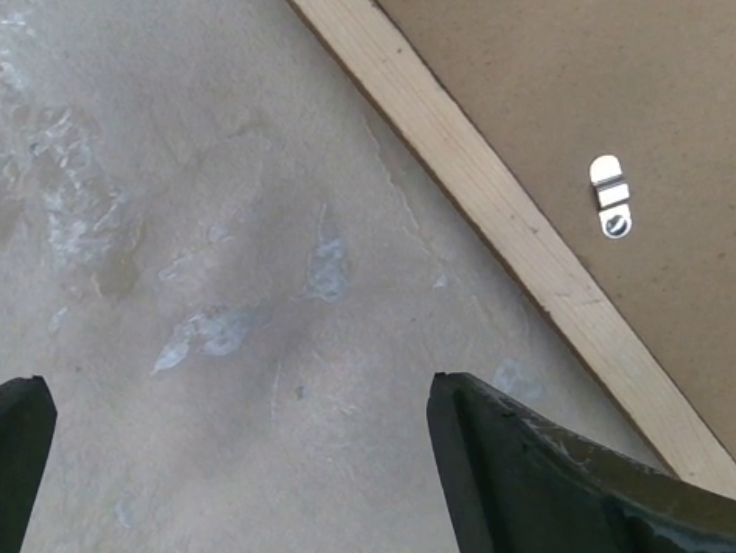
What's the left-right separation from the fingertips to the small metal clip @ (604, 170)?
100 mm to the right

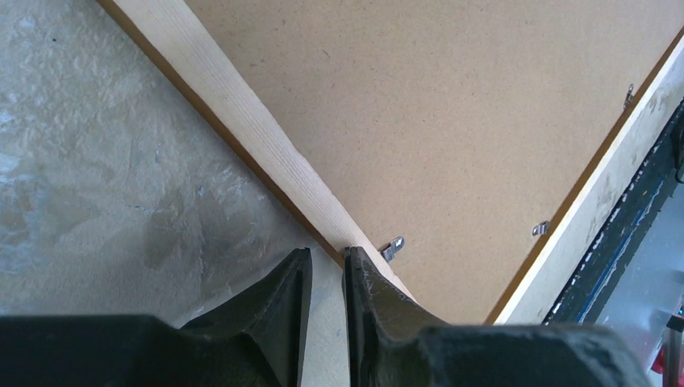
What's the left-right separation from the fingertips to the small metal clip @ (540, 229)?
159 mm to the right

